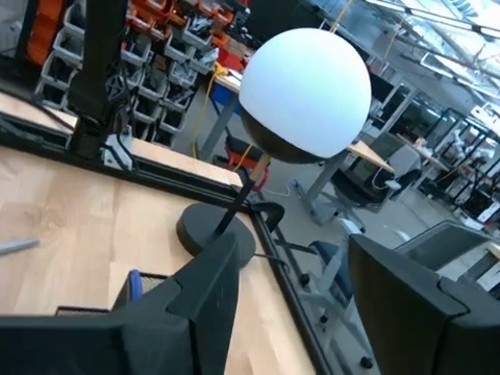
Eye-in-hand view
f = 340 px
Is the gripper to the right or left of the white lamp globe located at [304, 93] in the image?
Left.
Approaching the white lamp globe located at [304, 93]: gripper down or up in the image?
Up.
